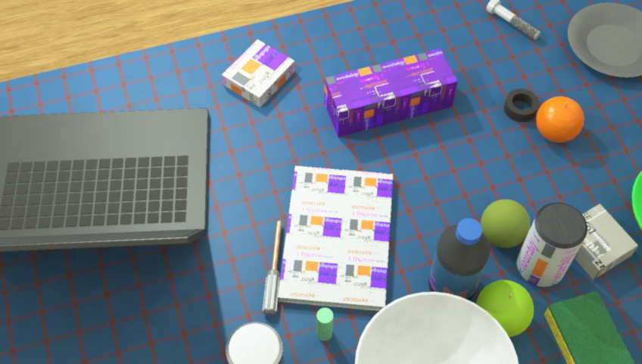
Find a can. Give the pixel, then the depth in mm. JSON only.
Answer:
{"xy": [551, 244], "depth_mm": 1048}

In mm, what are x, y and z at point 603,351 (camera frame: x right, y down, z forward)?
(358, 214, 1067)

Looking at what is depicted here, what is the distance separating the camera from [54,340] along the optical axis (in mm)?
1104

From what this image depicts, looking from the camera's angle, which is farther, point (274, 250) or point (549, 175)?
point (549, 175)

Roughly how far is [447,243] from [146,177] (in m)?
0.454

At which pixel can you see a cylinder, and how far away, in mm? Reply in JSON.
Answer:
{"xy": [325, 324], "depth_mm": 1057}

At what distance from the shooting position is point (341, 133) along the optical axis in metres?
1.268

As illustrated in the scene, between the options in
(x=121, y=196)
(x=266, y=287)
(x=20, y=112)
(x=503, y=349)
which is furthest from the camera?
(x=20, y=112)

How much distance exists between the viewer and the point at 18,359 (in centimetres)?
109.1

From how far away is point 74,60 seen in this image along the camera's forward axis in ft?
7.658

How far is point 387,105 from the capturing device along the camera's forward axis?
4.090ft

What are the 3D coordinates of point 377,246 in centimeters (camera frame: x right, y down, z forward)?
(7.8, 8.8, 116.2)

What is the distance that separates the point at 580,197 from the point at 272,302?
474 millimetres

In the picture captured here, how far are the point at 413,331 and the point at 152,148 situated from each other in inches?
18.52

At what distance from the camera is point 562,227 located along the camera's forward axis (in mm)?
1057

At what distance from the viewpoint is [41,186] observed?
121.3 cm

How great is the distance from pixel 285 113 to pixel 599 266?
1.675ft

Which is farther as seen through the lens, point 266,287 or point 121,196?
point 121,196

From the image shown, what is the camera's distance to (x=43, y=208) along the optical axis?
1194mm
